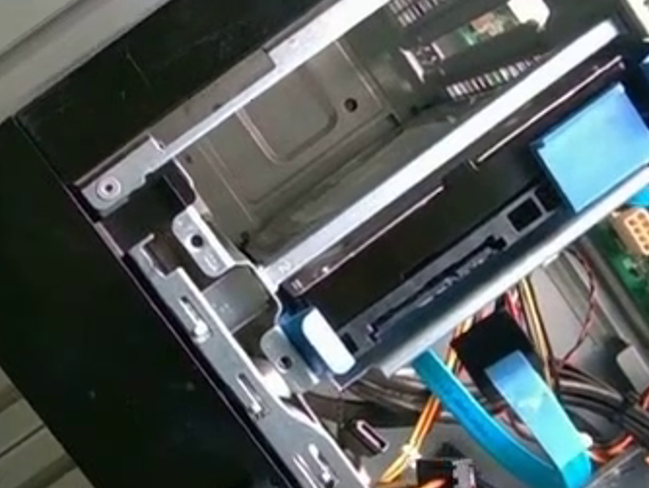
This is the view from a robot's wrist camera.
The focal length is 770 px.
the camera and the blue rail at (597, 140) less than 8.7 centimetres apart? No.
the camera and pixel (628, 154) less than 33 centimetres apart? Yes.
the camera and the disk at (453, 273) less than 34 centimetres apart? Yes.
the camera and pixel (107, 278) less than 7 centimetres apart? No.
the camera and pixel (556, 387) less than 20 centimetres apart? No.
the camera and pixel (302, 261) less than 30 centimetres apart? Yes.
